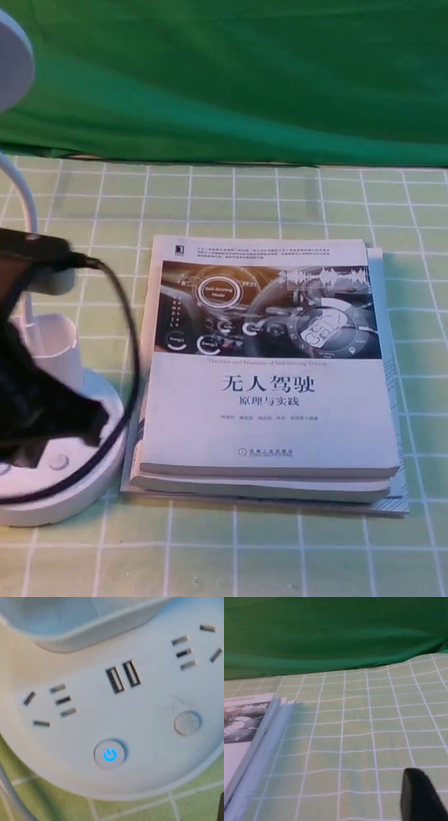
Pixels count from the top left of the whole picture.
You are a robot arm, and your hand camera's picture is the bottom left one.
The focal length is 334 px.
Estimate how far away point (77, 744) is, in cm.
16.8
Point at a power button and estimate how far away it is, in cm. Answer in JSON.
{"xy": [110, 754], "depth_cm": 16.9}
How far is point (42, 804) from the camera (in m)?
0.200
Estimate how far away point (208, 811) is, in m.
0.207
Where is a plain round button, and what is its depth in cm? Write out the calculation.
Position in the image: (187, 723)
Opposite edges: (173, 723), (200, 723)
Size in the image = 200 − 173 = 27 px
Actual size ≈ 1.4 cm
Distance from the camera = focal length × actual size / size in the image = 334 × 1.4 / 27 = 17.3 cm
